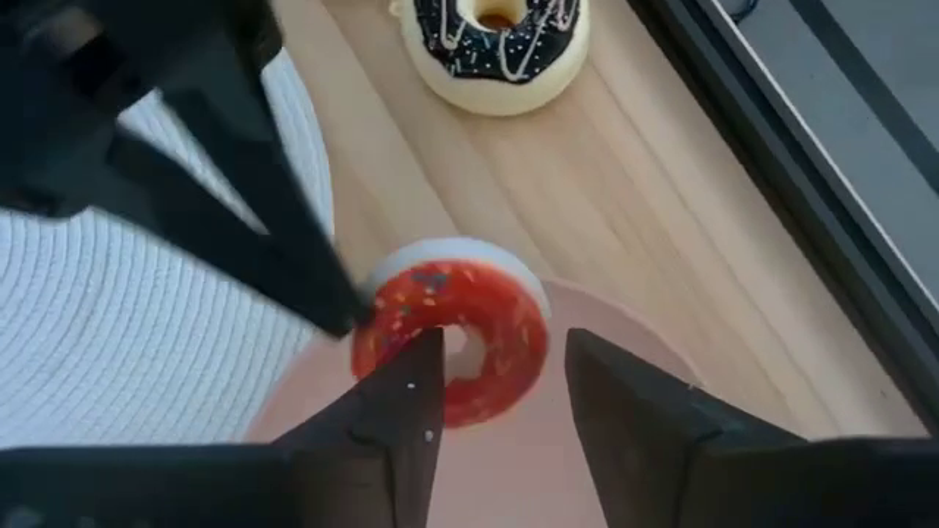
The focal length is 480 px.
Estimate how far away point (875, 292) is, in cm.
19.6
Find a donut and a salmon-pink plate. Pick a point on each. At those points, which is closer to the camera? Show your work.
Donut: pixel (451, 280), depth ≈ 9.8 cm
Salmon-pink plate: pixel (514, 481), depth ≈ 19.6 cm
Depths: 9.8 < 19.6
Closer: donut
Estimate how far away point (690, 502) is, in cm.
6.0
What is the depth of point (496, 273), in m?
0.099
